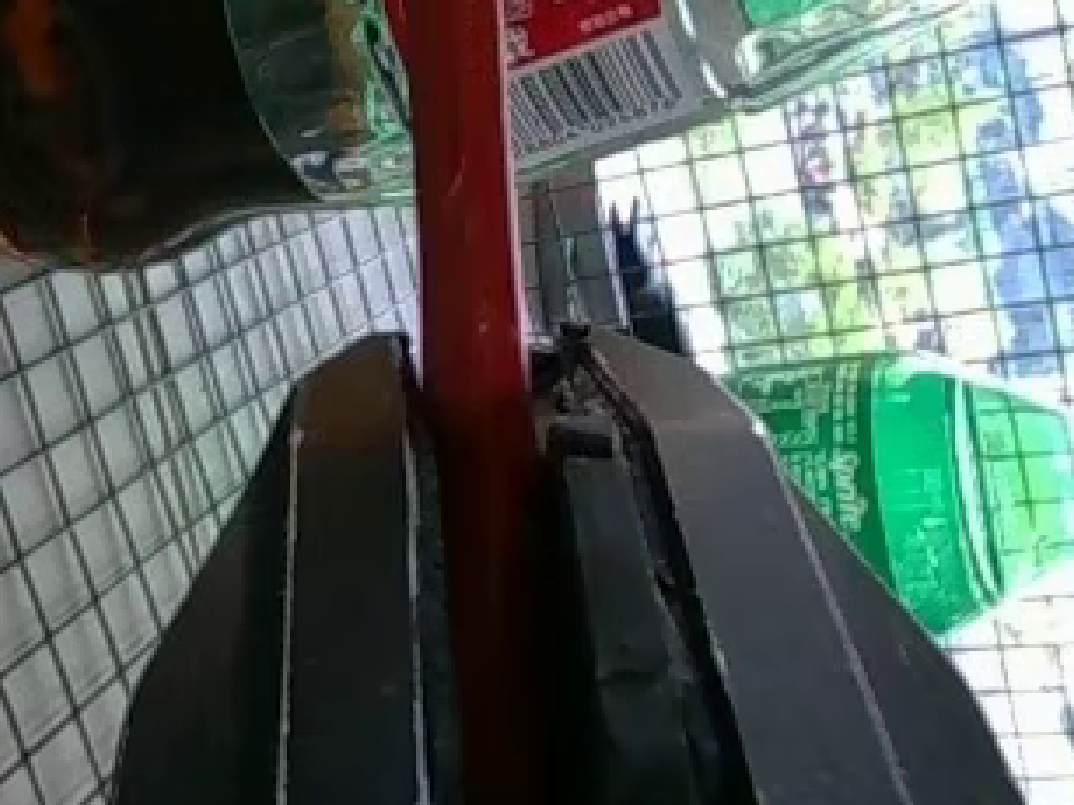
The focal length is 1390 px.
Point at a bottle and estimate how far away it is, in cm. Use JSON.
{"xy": [963, 481], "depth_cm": 27.6}
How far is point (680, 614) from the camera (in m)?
0.07
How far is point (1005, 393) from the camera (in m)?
0.29
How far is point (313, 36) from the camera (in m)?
0.17
